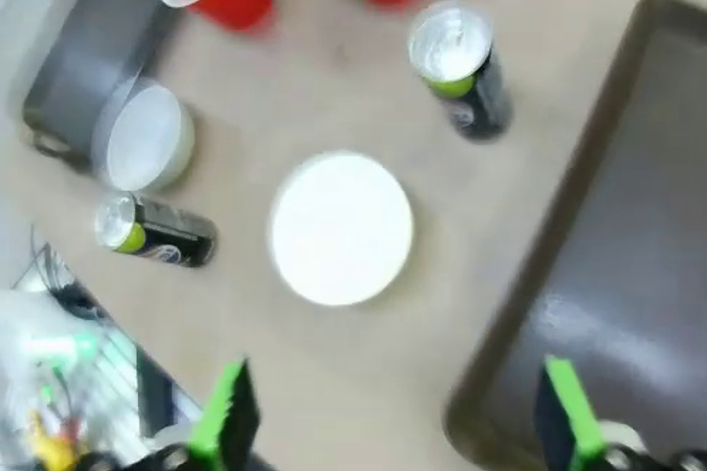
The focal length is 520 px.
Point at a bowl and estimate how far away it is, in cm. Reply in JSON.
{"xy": [342, 229], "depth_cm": 39.2}
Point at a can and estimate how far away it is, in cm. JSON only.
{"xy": [457, 69], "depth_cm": 29.4}
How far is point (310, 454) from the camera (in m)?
0.407
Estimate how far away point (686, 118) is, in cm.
34.3
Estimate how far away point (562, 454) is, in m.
0.106
